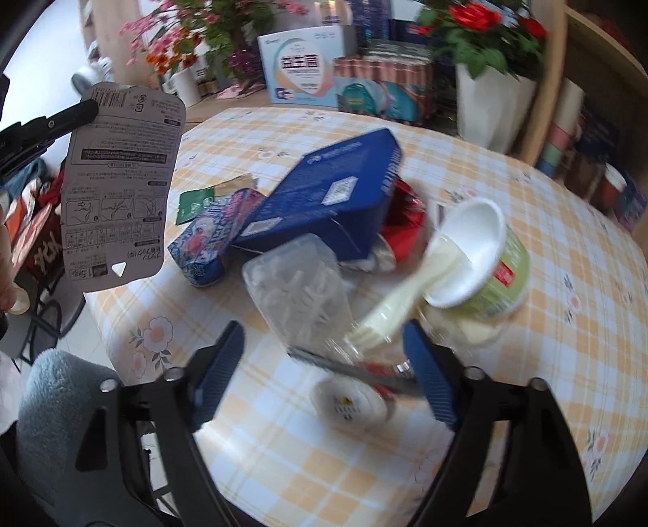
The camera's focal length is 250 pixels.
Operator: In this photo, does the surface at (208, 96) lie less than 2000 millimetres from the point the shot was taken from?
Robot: Yes.
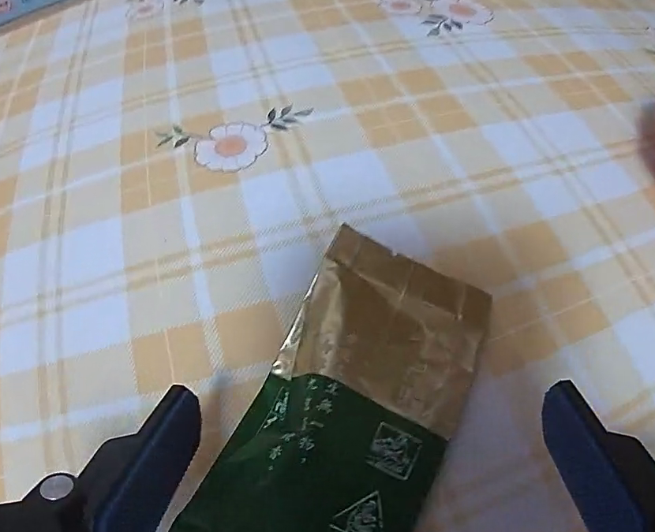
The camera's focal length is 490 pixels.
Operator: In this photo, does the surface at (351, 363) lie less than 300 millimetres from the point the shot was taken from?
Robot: Yes.
